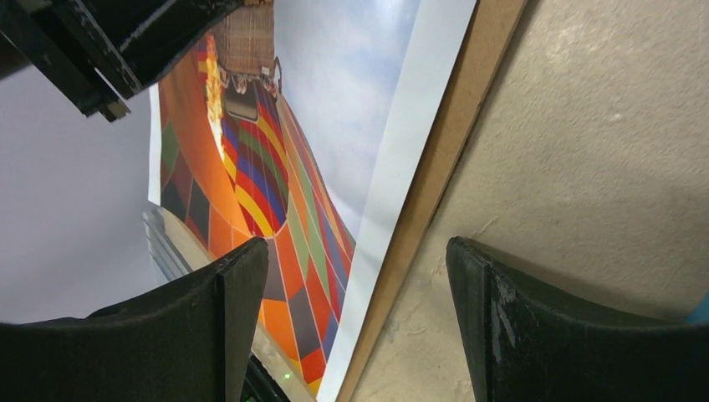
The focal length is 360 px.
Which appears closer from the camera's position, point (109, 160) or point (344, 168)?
point (344, 168)

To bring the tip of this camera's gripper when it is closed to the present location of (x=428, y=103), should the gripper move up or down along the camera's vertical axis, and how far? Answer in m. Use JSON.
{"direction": "up", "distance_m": 0.055}

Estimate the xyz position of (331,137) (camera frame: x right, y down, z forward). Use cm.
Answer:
(-1.5, -3.5, 18.2)

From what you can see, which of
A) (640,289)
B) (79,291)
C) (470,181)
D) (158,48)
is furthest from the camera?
(79,291)

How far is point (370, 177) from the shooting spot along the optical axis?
171mm

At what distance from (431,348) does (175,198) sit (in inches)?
12.73

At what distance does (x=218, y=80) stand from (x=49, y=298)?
0.424m

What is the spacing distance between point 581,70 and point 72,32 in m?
0.176

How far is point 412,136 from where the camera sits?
0.147 meters

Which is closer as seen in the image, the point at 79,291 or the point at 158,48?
the point at 158,48

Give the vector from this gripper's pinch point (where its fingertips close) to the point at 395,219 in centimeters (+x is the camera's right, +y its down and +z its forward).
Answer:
(1.7, -0.9, 1.6)

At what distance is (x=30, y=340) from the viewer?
45mm

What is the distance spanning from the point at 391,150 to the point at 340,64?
0.154 ft

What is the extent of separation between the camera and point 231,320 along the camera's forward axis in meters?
0.106

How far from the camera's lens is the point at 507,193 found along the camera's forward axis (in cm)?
12.9

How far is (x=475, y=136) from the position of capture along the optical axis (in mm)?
131

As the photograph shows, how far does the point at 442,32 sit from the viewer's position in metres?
0.127

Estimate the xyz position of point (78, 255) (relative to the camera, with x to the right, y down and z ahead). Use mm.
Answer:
(-364, 62, 461)

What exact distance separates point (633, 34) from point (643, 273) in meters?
0.067

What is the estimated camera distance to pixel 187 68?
0.906ft

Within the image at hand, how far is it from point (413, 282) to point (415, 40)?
4.17 inches

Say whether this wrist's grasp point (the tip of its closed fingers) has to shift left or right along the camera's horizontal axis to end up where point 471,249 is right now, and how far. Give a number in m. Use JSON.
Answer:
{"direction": "right", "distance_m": 0.040}

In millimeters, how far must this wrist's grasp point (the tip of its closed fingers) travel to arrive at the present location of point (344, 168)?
48

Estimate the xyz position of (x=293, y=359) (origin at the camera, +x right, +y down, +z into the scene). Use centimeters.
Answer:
(-5.5, 12.4, 29.5)

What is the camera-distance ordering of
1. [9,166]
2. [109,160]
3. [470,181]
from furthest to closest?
[109,160] → [9,166] → [470,181]

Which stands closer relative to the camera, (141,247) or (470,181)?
(470,181)

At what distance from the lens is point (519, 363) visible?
83 millimetres
